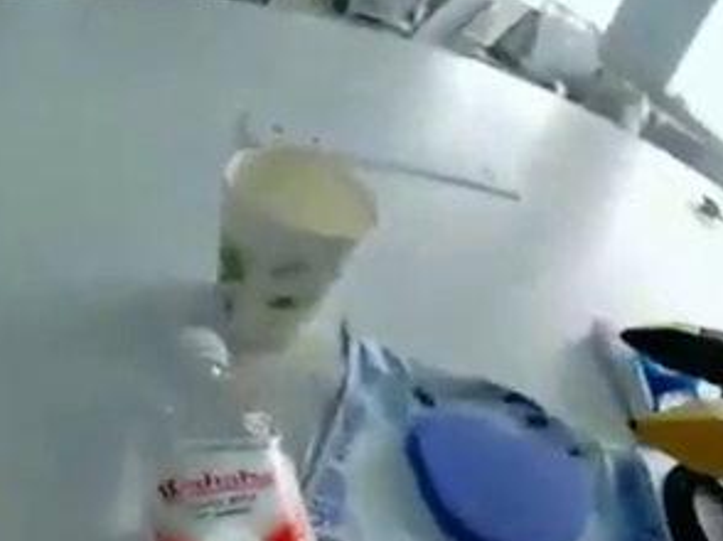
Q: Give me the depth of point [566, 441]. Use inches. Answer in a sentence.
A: Point [566, 441] has a depth from the camera of 10.9 inches.
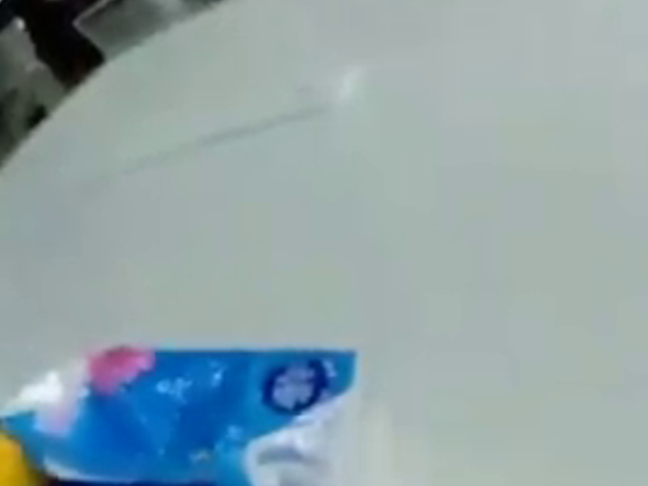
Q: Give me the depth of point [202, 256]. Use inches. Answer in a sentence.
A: Point [202, 256] has a depth from the camera of 10.2 inches.
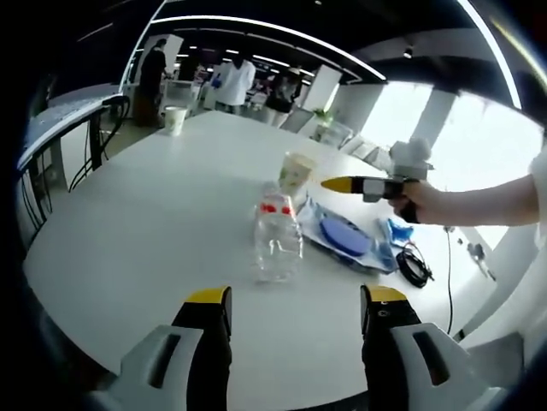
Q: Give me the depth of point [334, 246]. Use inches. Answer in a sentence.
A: Point [334, 246] has a depth from the camera of 11.7 inches.
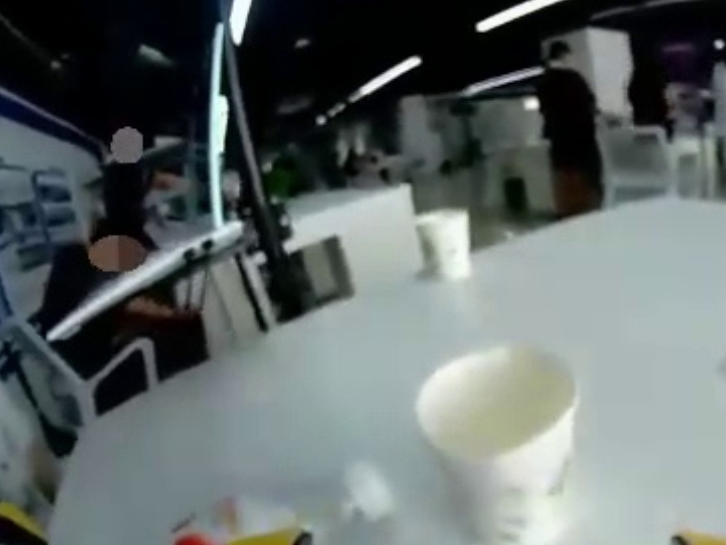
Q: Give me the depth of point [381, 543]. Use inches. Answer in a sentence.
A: Point [381, 543] has a depth from the camera of 7.5 inches.
